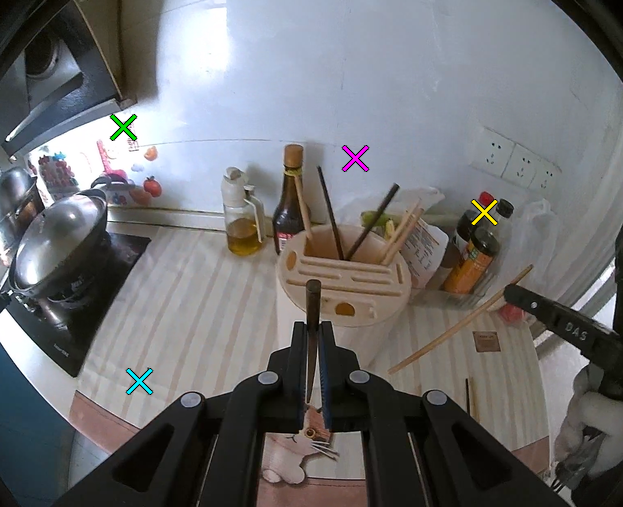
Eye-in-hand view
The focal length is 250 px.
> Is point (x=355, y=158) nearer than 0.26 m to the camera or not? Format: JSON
{"result": false}
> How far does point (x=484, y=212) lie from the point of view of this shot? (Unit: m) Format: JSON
{"result_m": 0.390}
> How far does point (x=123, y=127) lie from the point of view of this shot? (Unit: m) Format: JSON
{"result_m": 0.401}
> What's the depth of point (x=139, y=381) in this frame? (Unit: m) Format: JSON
{"result_m": 0.311}
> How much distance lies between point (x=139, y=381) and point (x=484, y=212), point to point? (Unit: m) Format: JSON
{"result_m": 0.699}
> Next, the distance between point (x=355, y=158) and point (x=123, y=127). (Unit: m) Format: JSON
{"result_m": 0.535}
